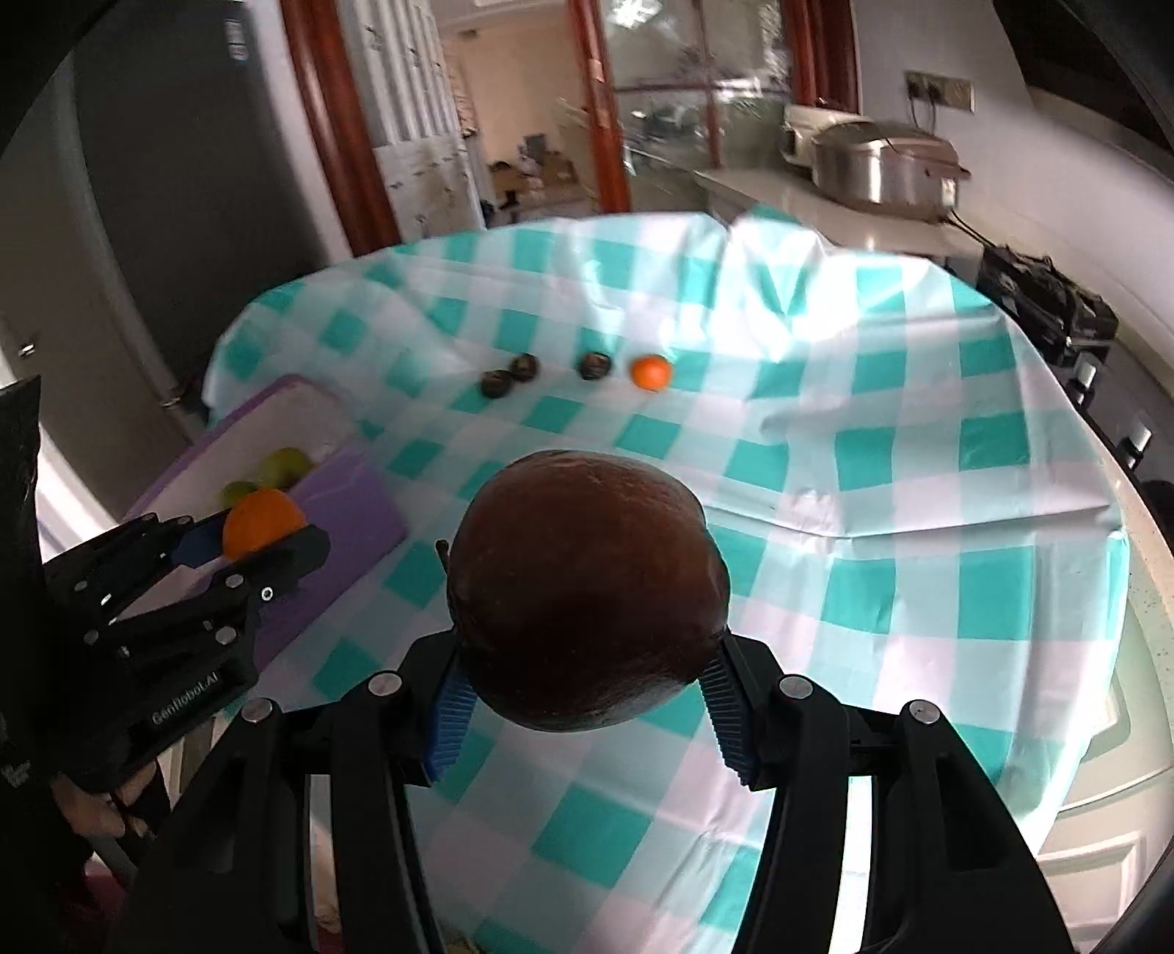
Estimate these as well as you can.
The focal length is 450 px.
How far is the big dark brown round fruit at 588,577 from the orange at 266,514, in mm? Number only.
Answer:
142
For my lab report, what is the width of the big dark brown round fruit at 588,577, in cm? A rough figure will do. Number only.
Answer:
5
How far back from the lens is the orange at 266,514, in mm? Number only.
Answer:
143
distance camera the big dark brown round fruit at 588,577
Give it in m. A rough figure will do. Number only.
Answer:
0.07
